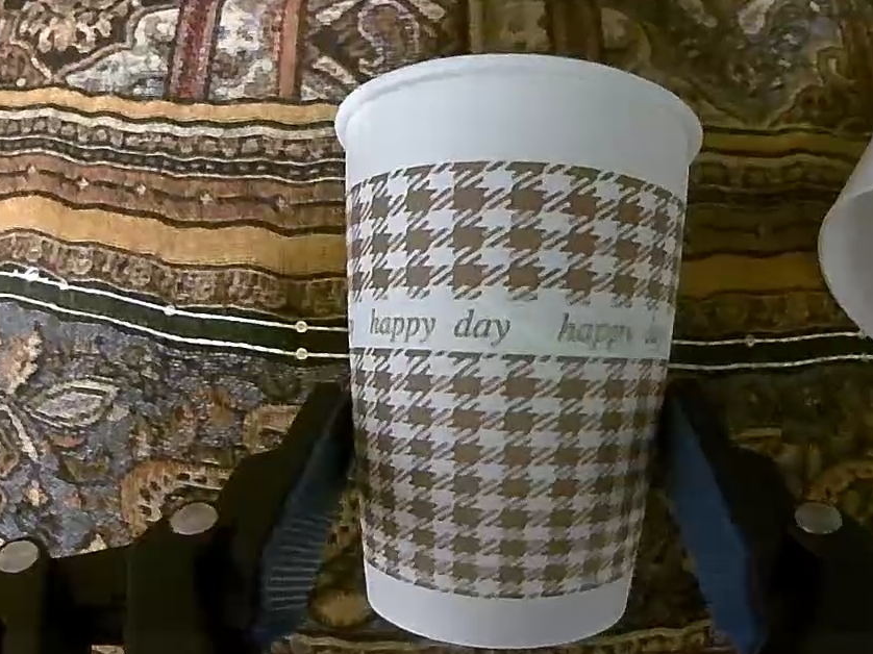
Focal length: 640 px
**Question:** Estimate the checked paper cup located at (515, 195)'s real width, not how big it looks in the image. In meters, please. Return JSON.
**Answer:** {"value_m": 0.054}

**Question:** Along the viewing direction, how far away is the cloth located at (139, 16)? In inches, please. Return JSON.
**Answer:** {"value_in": 6.9}

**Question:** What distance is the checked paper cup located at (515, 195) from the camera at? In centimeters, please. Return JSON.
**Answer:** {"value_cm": 9.5}

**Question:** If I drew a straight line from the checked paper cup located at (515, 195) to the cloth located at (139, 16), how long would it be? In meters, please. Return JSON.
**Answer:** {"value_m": 0.158}

